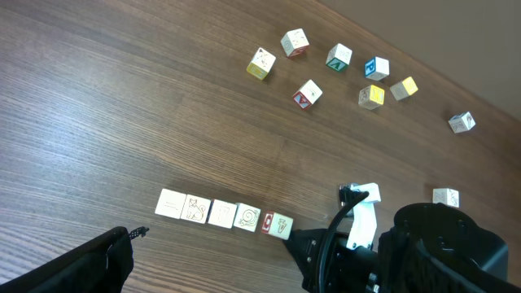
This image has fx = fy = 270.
> Suppose the frame were flipped horizontally; would the green-marked cube located at x=339, y=56 then be rightward of the white cube located at x=248, y=212?
no
> For someone being photographed and looking back at this camera, is the yellow cube located at x=371, y=94 on their right or left?
left
> With y measured upward from the image's bottom edge, is the y of the white cube located at x=248, y=212 greater than the y of the green-marked cube located at x=339, y=56?
no
> In which direction, right or left, would the green-marked cube located at x=339, y=56 travel across the frame if it were brought toward the middle?
left
